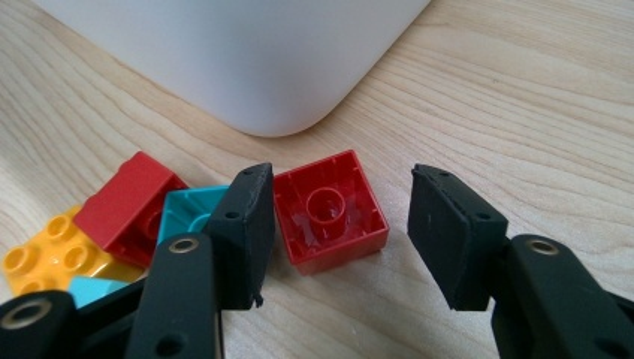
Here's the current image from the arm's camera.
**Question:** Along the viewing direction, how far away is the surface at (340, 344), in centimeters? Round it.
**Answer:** 11 centimeters

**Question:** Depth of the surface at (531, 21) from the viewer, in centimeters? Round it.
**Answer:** 16 centimeters

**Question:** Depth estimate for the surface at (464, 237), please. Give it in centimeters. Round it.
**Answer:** 7 centimeters

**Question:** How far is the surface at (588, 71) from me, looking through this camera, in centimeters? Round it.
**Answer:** 14 centimeters

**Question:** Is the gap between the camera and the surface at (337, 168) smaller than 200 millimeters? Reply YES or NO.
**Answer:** YES

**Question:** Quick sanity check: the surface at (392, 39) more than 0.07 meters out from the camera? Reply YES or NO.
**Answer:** YES

